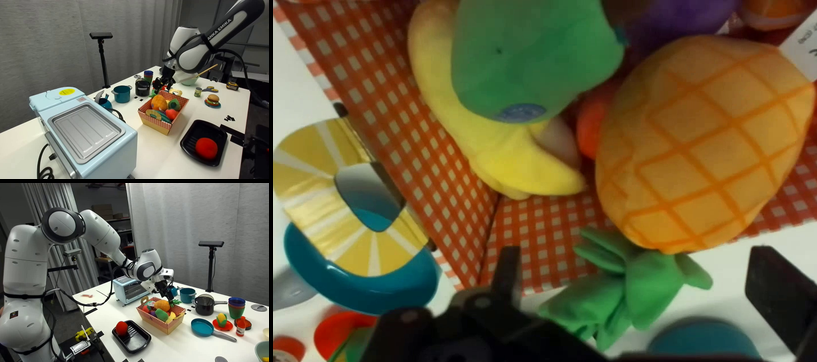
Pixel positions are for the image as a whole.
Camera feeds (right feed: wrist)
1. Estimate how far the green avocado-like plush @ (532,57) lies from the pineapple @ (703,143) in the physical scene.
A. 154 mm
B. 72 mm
B. 72 mm
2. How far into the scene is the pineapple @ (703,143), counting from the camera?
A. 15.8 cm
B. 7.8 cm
A. 15.8 cm
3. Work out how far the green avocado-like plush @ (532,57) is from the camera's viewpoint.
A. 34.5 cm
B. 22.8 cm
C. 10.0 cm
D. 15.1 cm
D. 15.1 cm
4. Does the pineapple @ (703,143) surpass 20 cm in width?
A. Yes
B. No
B. No
